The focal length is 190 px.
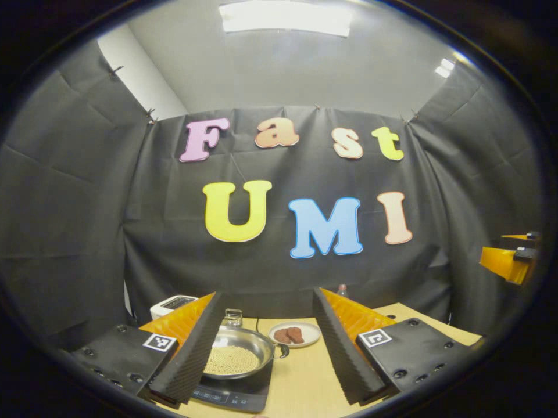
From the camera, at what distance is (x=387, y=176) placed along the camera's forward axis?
0.970m

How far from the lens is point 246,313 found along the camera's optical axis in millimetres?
770

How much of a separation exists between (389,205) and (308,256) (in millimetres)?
560

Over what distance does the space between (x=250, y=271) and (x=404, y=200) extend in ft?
3.169

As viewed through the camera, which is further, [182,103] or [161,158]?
[182,103]

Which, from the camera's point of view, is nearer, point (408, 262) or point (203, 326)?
point (203, 326)

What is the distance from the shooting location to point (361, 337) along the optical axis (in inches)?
2.39

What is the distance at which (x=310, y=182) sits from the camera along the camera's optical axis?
94.6 centimetres

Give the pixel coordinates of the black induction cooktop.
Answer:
(239,395)

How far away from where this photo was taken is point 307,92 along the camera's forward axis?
210.3 cm

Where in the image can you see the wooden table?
[306, 377]

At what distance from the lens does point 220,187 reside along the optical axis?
91.5 centimetres

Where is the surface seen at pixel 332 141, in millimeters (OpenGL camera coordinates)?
(332, 464, -1040)

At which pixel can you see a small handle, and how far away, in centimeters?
[284, 350], 37.9 centimeters

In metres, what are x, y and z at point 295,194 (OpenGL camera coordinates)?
(0.083, 0.084, -0.923)

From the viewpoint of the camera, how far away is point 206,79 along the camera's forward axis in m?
1.786

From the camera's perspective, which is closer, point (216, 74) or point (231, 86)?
point (216, 74)

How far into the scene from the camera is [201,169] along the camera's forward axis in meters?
0.951

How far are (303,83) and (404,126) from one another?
1.580 m

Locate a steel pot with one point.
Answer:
[237,352]

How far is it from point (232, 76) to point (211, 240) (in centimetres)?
238.4
